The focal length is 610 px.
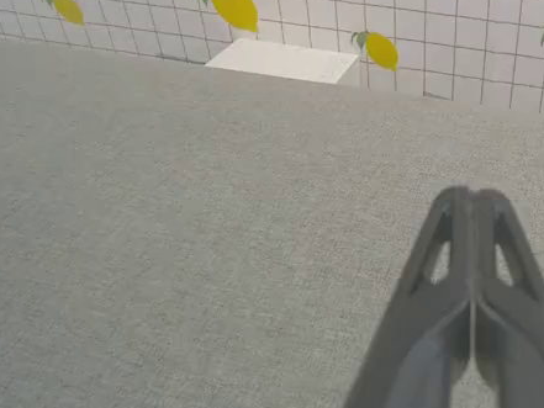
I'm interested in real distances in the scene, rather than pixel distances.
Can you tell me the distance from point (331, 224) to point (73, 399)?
0.445 feet

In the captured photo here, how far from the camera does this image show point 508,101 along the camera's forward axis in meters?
0.908

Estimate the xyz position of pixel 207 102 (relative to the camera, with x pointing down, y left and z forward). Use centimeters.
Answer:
(-7.3, 4.4, 46.3)

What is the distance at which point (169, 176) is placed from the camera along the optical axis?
1.275ft

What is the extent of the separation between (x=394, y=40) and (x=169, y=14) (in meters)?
0.414

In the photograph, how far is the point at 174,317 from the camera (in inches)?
11.77

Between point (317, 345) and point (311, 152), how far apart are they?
0.151m

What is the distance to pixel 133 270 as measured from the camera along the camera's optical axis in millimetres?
327

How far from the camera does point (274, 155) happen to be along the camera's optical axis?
0.394 m

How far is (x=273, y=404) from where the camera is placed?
0.256 metres

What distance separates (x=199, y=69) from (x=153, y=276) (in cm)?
24.0

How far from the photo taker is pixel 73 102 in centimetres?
48.2

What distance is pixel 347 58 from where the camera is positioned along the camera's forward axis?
100.1cm

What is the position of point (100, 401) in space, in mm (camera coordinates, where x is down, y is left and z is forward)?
(76, 64, 273)

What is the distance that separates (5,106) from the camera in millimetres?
485

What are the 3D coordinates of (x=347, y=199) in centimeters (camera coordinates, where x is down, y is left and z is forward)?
(-0.2, -4.2, 34.8)

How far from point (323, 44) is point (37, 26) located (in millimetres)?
594
